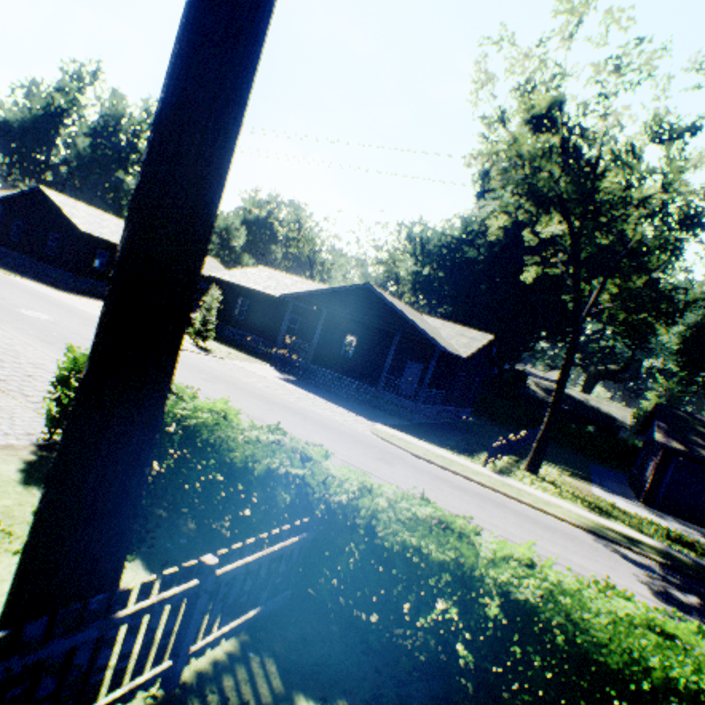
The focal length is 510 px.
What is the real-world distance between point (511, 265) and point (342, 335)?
61.3ft

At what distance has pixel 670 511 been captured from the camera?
27564 mm

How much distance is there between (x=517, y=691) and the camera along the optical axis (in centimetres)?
521

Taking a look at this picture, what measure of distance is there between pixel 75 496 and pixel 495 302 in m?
49.3

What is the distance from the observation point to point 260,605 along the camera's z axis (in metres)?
5.76

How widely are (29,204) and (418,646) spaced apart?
1853 inches

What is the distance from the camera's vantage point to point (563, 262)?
5187 centimetres

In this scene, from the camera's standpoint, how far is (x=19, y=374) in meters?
12.2

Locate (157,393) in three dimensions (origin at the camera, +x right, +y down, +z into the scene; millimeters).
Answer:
(-1471, 313, 3738)

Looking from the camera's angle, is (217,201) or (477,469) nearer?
(217,201)

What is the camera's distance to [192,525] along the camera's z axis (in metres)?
7.73

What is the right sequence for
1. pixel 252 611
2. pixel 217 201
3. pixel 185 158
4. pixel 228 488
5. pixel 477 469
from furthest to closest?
pixel 477 469, pixel 228 488, pixel 252 611, pixel 217 201, pixel 185 158

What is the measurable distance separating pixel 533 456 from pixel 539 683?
70.3 ft

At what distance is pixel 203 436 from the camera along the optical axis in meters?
7.41

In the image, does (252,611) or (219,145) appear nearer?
(219,145)

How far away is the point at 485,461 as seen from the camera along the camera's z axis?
71.8ft

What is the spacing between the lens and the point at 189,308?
383cm

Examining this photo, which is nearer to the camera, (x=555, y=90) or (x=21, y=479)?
(x=21, y=479)

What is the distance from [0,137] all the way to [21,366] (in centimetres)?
8687

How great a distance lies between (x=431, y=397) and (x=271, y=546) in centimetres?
2564

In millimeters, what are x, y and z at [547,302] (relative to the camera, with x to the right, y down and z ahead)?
(18094, -4534, 49023)

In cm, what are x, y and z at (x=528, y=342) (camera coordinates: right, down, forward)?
(1817, -91, 5428)

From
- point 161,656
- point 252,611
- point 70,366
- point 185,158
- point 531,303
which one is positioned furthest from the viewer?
point 531,303
